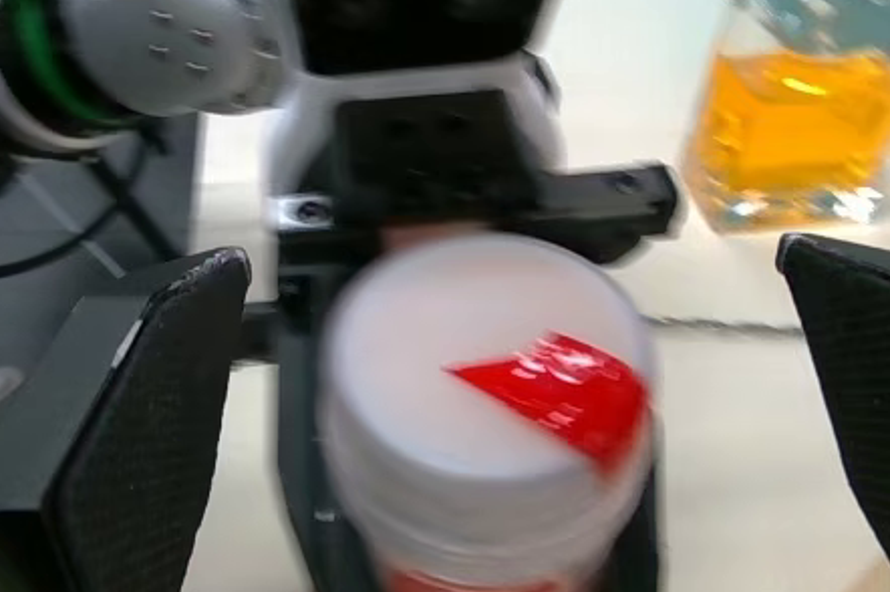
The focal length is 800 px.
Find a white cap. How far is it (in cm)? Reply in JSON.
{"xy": [464, 496], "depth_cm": 7.6}
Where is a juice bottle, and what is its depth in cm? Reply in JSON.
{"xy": [826, 59], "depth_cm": 35.1}
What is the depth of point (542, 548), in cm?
8.0
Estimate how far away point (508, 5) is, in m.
0.125
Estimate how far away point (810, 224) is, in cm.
40.4
